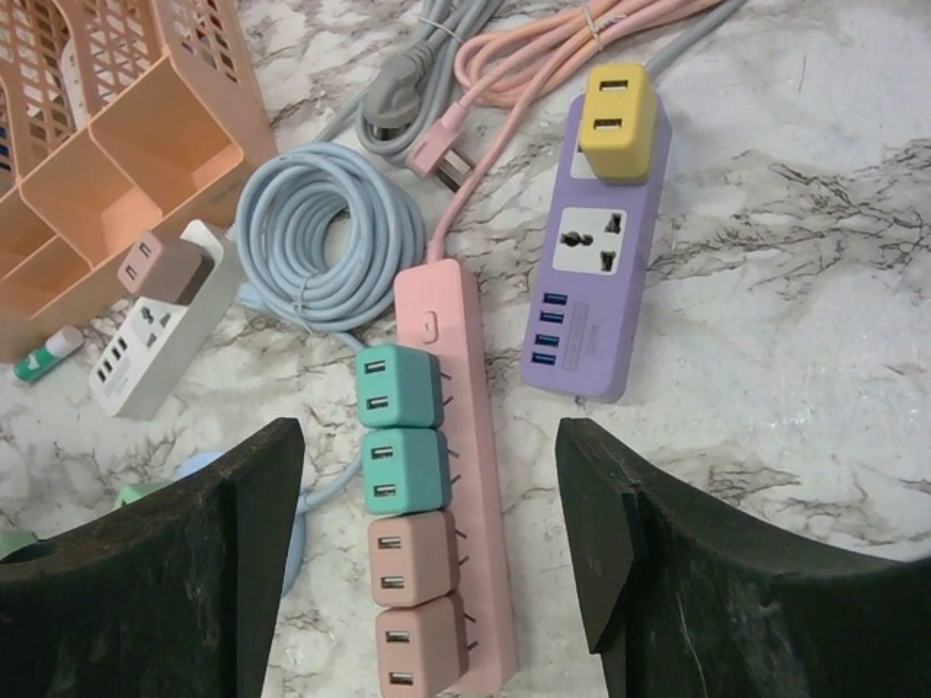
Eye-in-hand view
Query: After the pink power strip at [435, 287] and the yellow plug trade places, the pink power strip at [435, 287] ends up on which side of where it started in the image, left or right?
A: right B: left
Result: A
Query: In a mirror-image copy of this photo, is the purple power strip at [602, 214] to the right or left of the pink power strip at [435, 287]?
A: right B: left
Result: B
